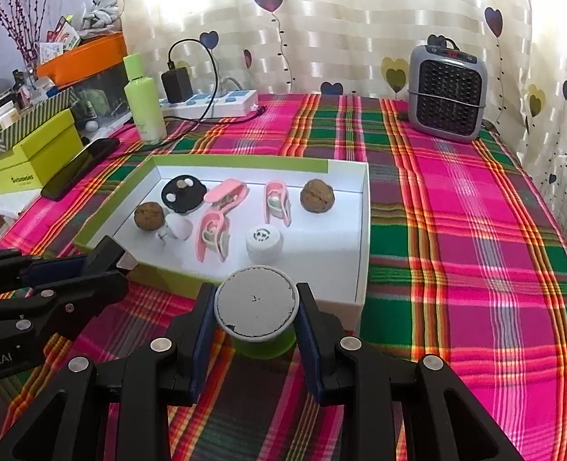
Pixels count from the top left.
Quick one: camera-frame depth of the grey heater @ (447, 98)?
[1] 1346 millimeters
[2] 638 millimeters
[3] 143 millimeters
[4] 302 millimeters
[4] 302 millimeters
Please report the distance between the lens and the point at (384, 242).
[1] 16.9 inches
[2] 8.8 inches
[2] 8.8 inches
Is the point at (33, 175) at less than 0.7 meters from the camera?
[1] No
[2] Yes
[2] Yes
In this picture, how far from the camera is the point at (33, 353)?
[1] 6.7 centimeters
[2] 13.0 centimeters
[1] 6.7 centimeters
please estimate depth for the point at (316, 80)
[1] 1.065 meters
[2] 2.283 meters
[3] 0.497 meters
[3] 0.497 meters
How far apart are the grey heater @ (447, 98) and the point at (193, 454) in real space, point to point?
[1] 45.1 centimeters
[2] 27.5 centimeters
[1] 45.1 centimeters
